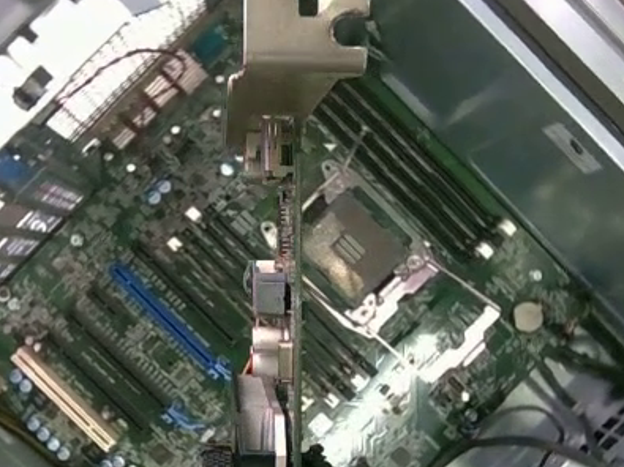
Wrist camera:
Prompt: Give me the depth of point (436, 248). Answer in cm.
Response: About 42 cm.

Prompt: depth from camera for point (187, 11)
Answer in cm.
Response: About 35 cm.

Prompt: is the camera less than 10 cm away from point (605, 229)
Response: No.

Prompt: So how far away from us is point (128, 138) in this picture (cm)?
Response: About 38 cm.

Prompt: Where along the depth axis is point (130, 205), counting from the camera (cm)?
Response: About 39 cm.

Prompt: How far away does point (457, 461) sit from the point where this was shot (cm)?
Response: About 42 cm.

